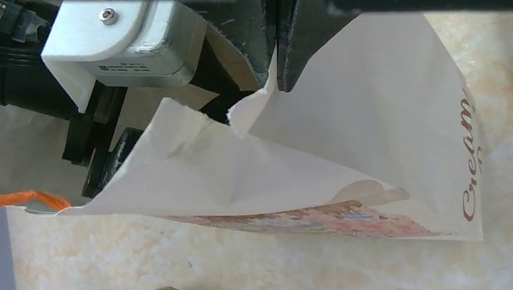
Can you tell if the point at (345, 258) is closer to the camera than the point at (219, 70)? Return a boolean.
false
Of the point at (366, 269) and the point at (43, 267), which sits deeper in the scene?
The point at (43, 267), by depth.
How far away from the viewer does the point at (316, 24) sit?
Looks like 8.3 centimeters.
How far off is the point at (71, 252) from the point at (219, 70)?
Roughly 45.1 centimeters in a straight line.
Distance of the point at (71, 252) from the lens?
Estimated at 59.8 centimeters.
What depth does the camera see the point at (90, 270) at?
Close to 57.5 centimeters.
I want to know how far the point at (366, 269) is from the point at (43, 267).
50.8 centimeters
